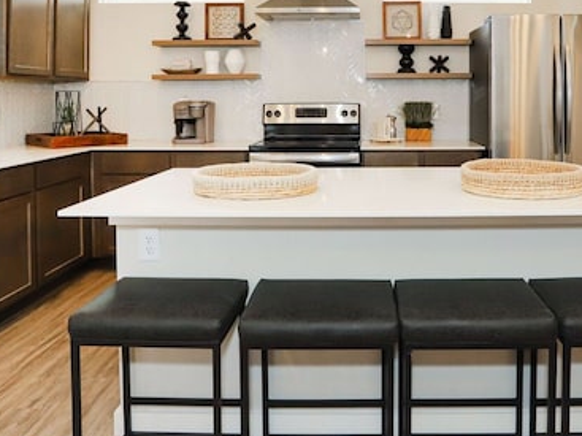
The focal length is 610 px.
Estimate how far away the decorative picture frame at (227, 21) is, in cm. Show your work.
Opposite edges: (204, 21), (244, 21)
True size ≈ 31.7 cm
Size in pixels = 244 − 204 = 40 px
Depth = focal length × true size / size in pixels = 610 × 31.7 / 40 = 483.4 cm
